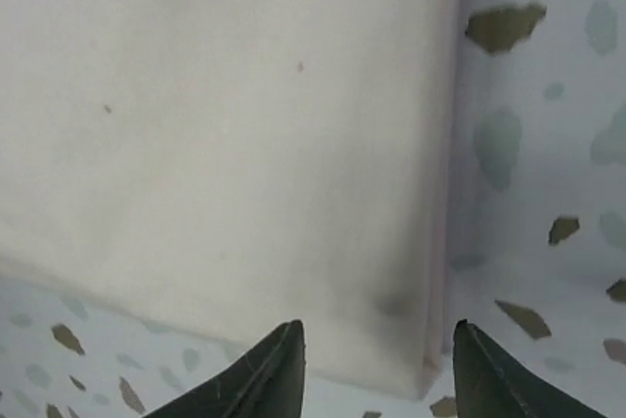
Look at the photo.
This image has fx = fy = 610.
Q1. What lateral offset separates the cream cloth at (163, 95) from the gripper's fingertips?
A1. Left by 6.9 centimetres

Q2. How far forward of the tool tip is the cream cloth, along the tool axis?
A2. 8.2 centimetres

